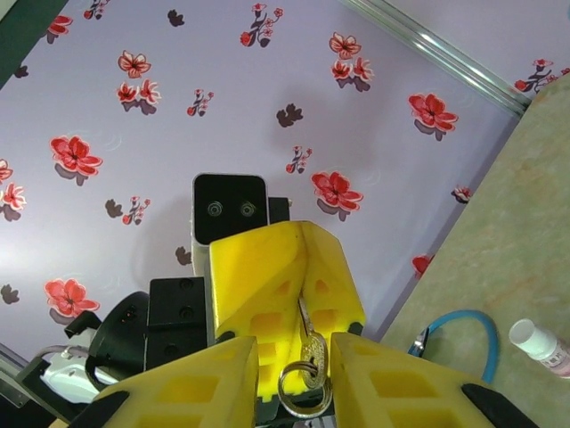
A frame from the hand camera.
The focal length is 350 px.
### distance from camera to the key near 309,349? (in cm) Number only.
9.9

